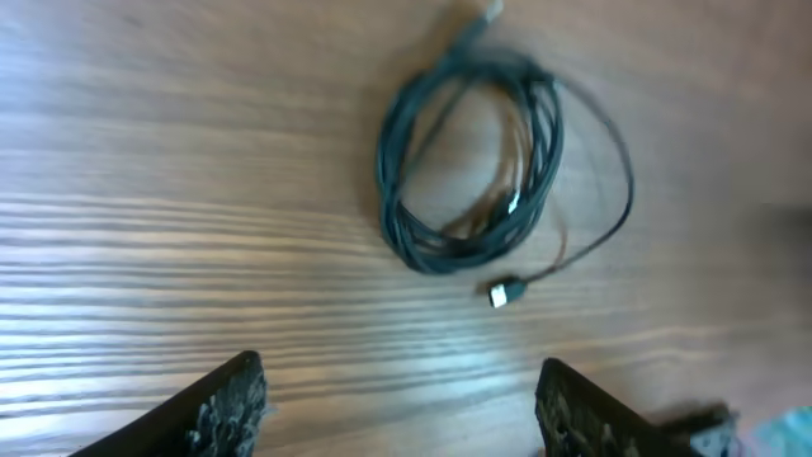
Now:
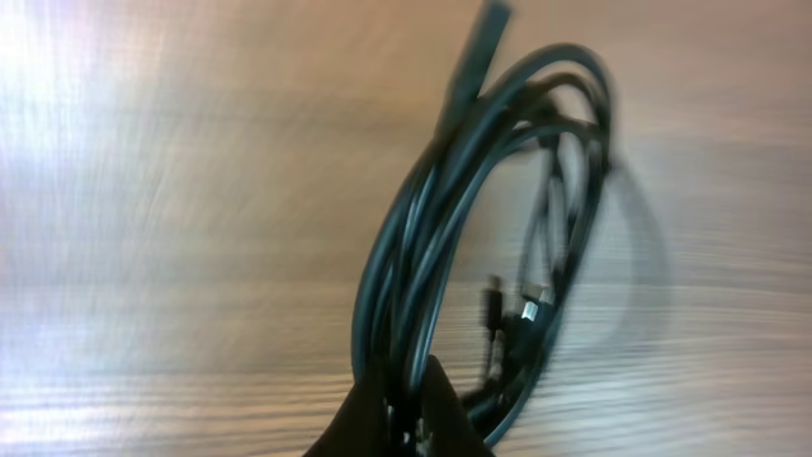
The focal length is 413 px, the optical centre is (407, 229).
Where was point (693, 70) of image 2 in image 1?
[668, 39]
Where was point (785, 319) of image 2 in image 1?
[699, 215]
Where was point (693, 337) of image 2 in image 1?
[652, 223]
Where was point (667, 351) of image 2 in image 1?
[639, 231]
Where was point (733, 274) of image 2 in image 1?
[676, 181]
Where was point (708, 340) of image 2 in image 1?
[660, 226]
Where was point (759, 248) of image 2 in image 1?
[690, 164]
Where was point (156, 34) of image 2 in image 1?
out of view
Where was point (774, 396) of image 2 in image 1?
[689, 270]
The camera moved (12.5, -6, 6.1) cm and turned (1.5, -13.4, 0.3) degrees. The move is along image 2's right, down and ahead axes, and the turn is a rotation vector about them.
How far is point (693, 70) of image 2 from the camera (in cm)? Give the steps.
Same point in image 1: (668, 39)
Lens distortion: small
Corrected for the turn = (668, 39) rotated by (-1.5, 13.4, -0.3) degrees = (824, 12)
Parallax in x = 824 - 693 = 131 px
Pixels from centre = 824 - 407 = 417 px
Depth = (focal length * move right - pixels from centre * move ahead) / parallax = (413 * 12.5 - 417 * 6.1) / 131 = (5162.5 - 2543.7) / 131 = 2618.8 / 131 = 20.0 cm
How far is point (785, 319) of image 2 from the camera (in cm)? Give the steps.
Same point in image 1: (699, 215)
Lens distortion: small
Corrected for the turn = (699, 215) rotated by (-1.5, 13.4, -0.3) degrees = (876, 222)
Parallax in y = 222 - 319 = -97 px
Pixels from centre = 222 - 229 = -7 px
Depth = (focal length * move down - pixels from centre * move ahead) / parallax = (413 * (-6) - (-7) * 6.1) / (-97) = (-2478 - (-42.7)) / (-97) = -2435.3 / (-97) = 25.1 cm
